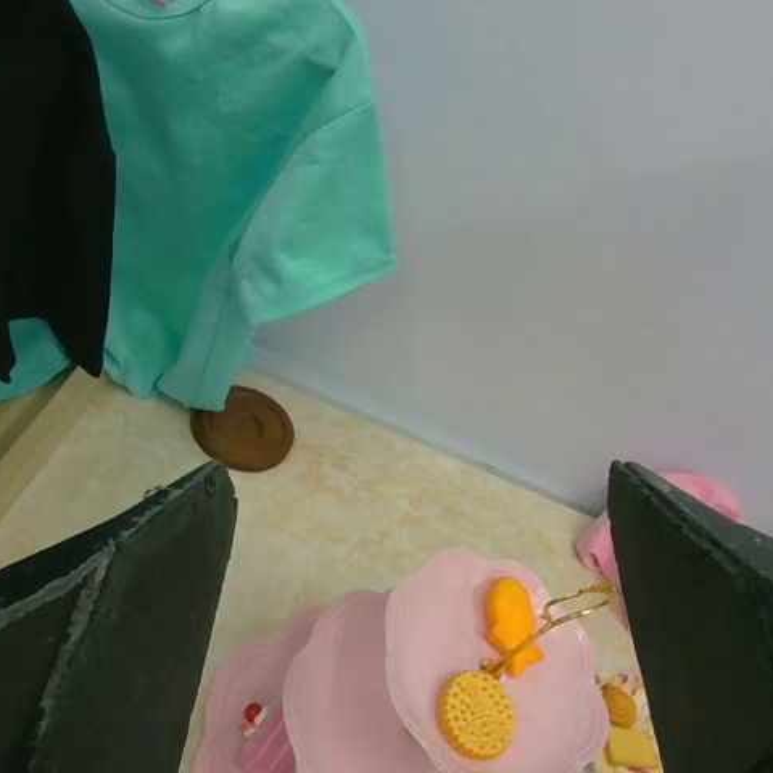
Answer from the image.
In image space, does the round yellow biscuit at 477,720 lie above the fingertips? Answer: no
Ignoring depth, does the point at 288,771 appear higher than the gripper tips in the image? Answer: no
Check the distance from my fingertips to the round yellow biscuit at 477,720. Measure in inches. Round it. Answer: around 12in
